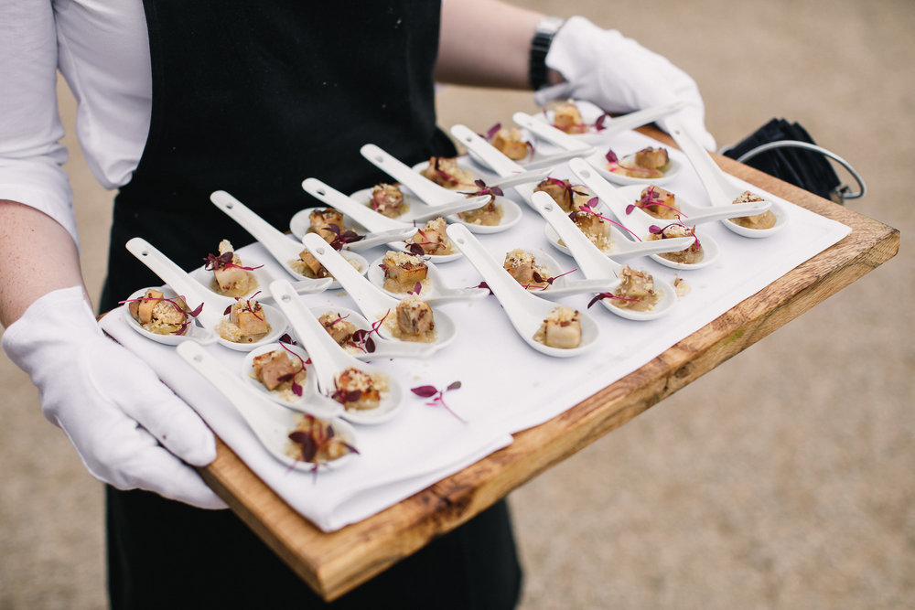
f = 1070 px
what is distance of the wristwatch to the camera
Answer: 0.942 m
I'm curious how long the white linen cloth is.
Answer: 0.390 m
how long the wooden serving tray at x=557, y=435 in real life
Answer: 0.397 m
